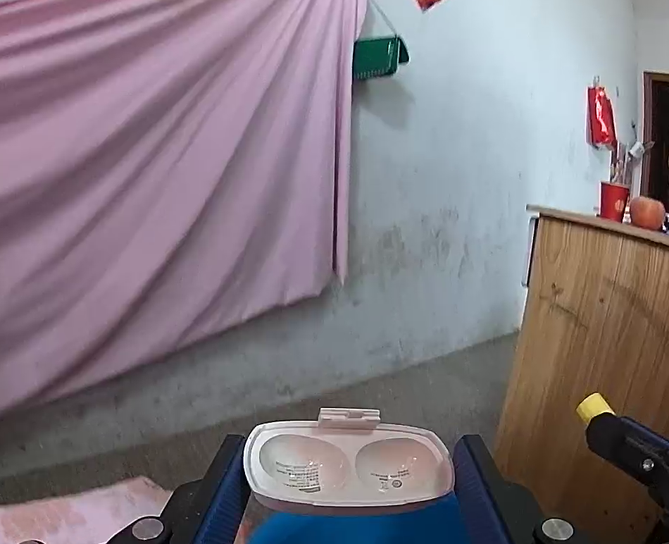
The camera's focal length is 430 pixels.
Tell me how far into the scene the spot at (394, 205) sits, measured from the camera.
Roughly 147.3 centimetres.
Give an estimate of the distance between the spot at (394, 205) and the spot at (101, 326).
Roughly 100.1 centimetres.
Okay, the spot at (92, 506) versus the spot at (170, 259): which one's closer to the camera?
The spot at (92, 506).
